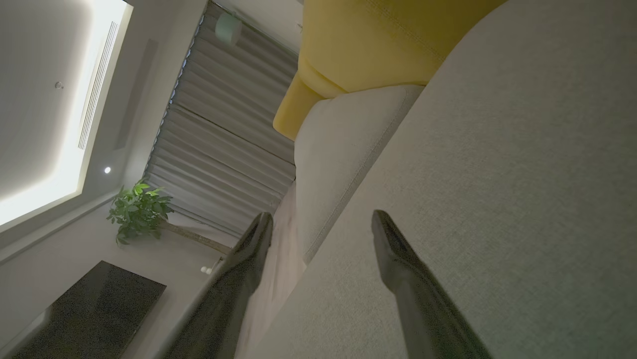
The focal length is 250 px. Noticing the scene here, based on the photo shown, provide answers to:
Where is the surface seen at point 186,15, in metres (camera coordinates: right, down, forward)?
(-1.601, -2.235, 2.899)

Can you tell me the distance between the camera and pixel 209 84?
10.701 feet

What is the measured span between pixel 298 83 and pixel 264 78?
1.003 m

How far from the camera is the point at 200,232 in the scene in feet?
12.610

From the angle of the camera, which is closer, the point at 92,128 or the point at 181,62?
the point at 92,128

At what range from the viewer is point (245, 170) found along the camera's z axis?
12.194 ft

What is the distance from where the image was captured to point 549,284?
0.134 m

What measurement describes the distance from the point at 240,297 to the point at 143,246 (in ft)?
12.016

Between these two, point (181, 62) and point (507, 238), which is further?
point (181, 62)

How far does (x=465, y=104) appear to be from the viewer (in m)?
0.276

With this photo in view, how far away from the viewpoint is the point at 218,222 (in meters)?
3.968

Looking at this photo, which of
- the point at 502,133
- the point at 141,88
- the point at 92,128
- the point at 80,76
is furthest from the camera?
the point at 141,88

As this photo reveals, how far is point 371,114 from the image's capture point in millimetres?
658

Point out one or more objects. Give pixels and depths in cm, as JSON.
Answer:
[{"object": "grey fabric", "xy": [497, 199], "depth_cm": 18.4}]

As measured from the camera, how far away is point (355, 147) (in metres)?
0.637

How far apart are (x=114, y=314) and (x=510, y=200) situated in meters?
2.967

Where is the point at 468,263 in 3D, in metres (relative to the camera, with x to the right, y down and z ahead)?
(0.111, 0.047, 0.181)

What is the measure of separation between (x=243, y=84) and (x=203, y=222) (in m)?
2.203
